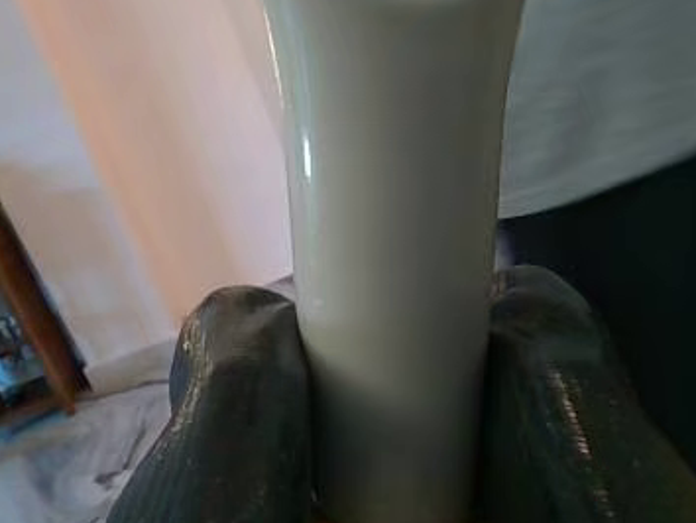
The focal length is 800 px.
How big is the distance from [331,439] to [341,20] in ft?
0.138

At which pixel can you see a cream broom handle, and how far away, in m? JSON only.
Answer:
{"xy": [388, 203], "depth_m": 0.073}

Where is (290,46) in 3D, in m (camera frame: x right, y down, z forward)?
(-0.005, -0.019, 0.071)

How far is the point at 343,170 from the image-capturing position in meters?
0.073

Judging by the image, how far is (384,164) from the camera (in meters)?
0.071

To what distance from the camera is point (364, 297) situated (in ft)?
0.252

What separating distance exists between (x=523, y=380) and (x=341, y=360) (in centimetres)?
1.8

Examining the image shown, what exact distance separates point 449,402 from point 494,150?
2.5 cm

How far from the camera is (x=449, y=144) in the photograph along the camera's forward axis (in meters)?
0.071

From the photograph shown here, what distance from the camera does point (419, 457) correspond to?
3.22 inches

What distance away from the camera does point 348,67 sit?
0.223 ft

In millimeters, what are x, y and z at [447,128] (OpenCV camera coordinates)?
(9, -12, 70)

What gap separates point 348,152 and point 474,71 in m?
0.013

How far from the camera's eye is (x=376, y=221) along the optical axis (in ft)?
0.241

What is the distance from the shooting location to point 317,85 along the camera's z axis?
70mm
